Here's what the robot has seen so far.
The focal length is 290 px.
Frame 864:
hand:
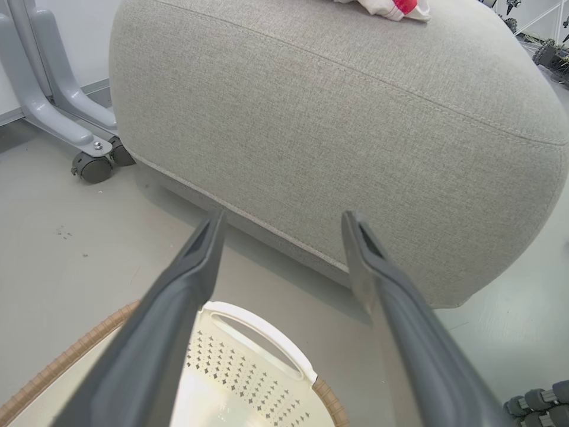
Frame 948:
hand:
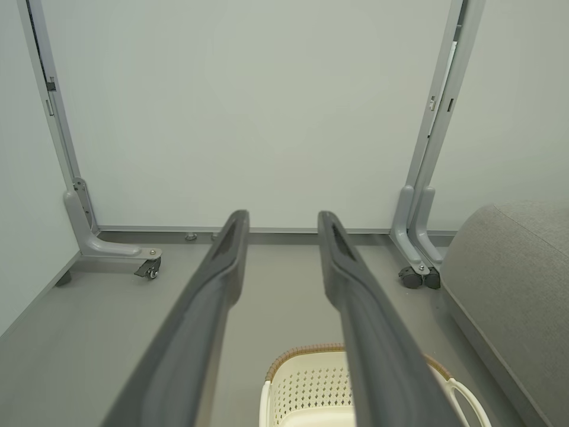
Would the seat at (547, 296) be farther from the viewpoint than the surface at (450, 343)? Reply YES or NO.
NO
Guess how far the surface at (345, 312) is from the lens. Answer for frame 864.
45.1 centimeters
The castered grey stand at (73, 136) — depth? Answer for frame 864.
48.4 centimeters
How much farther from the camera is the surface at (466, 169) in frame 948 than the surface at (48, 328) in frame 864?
52.8 centimeters
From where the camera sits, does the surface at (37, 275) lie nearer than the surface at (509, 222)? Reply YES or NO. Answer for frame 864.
NO
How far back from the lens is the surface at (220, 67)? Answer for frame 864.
28.6 centimeters
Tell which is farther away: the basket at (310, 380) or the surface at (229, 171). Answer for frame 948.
the surface at (229, 171)
